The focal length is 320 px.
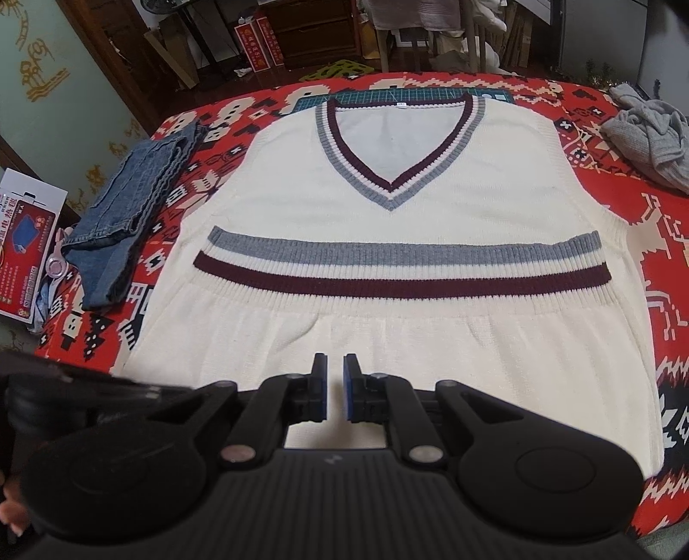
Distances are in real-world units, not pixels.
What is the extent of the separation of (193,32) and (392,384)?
9.285 ft

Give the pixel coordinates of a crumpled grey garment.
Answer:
[646, 129]

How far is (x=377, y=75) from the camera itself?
41.2 centimetres

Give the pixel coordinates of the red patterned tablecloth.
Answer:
(646, 302)

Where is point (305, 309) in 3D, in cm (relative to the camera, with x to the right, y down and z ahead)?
(-2.0, 1.7, 22.1)

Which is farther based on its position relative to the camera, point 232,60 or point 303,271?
point 232,60

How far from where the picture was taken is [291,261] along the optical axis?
0.245m

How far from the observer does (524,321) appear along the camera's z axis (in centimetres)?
18.3

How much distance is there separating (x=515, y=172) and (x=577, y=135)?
14.7cm

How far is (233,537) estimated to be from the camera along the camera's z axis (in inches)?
1.42

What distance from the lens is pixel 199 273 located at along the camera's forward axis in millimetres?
258

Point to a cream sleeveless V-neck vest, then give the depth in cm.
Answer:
(387, 206), 25.7 cm

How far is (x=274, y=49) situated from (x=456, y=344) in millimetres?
2293

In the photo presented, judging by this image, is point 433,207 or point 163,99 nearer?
point 433,207

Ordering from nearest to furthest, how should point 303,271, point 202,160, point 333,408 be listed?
point 333,408 < point 303,271 < point 202,160

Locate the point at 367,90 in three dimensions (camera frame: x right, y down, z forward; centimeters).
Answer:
(4.5, -27.0, 38.2)

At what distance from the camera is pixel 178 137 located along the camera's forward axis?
15.54 inches

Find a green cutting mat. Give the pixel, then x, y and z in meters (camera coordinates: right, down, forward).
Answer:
(409, 95), at (0.097, -0.245, 0.354)

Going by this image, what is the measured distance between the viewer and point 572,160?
25.2cm

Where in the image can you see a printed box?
(26, 241)

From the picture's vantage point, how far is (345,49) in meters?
1.510

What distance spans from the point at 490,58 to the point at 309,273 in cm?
154.9
